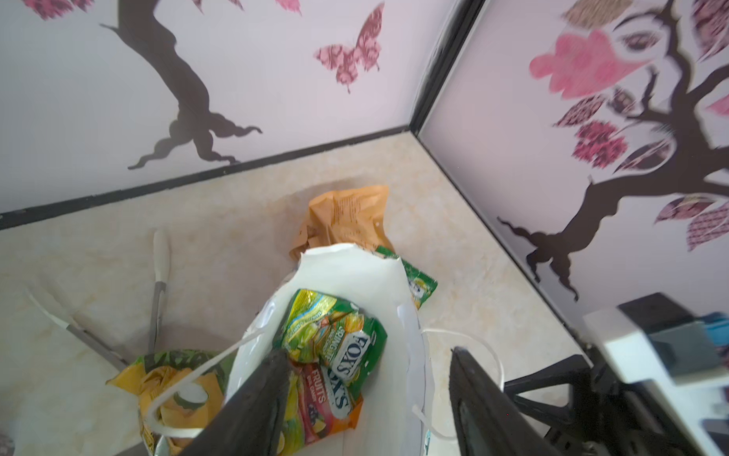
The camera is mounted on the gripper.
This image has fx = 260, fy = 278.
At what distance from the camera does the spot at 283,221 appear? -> It's roughly 55.2 cm from the lens.
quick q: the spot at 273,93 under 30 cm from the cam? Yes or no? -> No.
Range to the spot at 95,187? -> Approximately 49.1 cm.
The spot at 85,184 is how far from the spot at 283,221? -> Approximately 35.0 cm.
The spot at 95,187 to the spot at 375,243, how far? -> Looks like 53.4 cm.
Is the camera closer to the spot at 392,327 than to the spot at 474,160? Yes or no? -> Yes.
